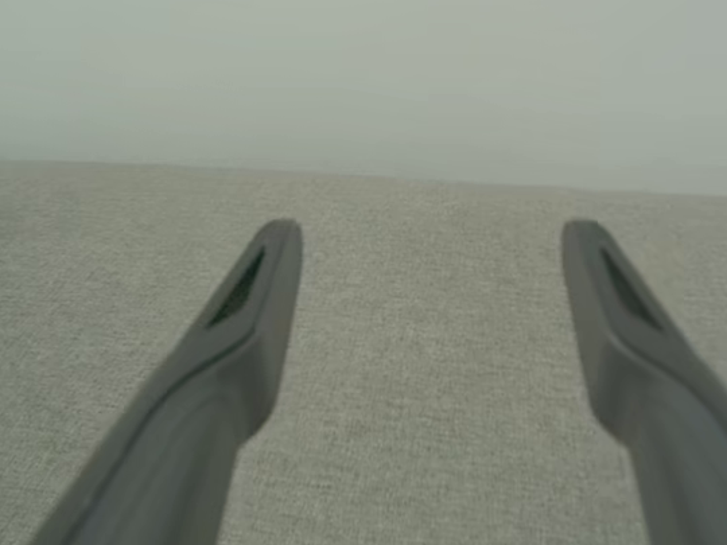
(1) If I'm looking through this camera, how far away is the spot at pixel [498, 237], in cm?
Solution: roughly 38.5cm
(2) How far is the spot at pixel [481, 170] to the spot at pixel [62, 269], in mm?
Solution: roughly 374mm
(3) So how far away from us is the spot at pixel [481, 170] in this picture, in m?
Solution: roughly 0.614m
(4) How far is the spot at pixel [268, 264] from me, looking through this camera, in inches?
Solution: roughly 3.9in
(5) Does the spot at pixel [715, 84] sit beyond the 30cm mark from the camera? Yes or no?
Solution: yes
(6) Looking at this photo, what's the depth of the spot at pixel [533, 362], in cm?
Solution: roughly 29.9cm
